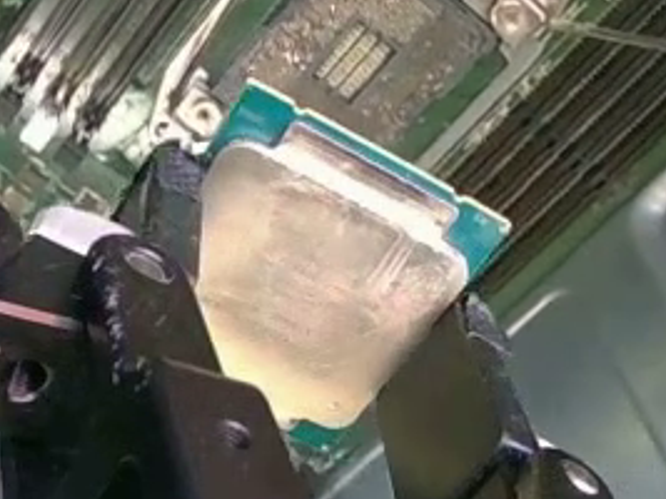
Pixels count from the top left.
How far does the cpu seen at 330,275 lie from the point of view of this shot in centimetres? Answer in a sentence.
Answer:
Looking through the camera, the cpu seen at 330,275 is about 14.7 centimetres away.
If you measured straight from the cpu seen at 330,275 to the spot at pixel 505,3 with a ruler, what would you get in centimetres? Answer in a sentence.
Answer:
The spot at pixel 505,3 lies at a distance from the cpu seen at 330,275 of about 13.9 centimetres.
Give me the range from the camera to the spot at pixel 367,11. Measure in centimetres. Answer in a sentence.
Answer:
The distance between the lens and the spot at pixel 367,11 is 26.2 centimetres.
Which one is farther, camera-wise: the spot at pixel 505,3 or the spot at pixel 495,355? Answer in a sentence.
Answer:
Given the spot at pixel 505,3 and the spot at pixel 495,355, the farther one from the lens is the spot at pixel 505,3.
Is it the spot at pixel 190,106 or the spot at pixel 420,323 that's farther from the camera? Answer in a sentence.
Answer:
Between the spot at pixel 190,106 and the spot at pixel 420,323, the object deeper in the scene is the spot at pixel 190,106.
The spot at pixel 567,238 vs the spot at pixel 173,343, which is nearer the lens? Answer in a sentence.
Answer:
Comparing the spot at pixel 567,238 with the spot at pixel 173,343, the nearer to the camera is the spot at pixel 173,343.
